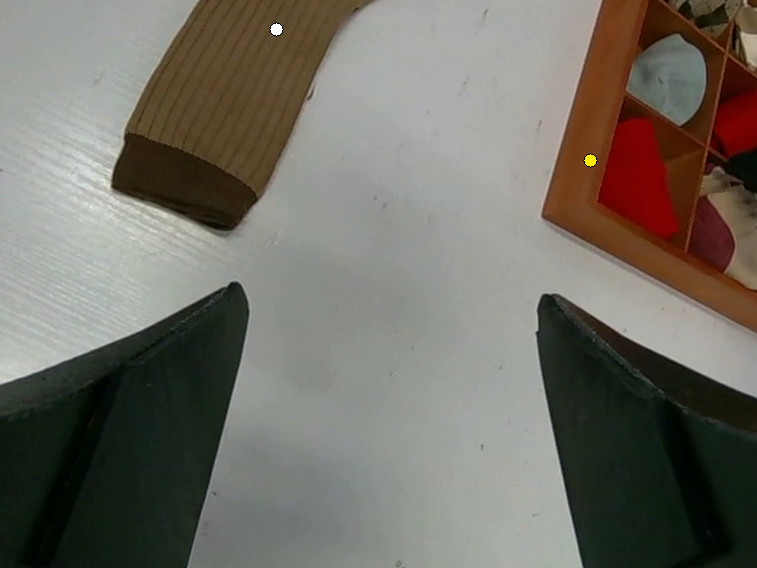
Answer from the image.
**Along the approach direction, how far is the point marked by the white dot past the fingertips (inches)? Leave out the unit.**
8.6

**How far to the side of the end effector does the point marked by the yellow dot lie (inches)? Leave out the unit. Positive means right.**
4.7

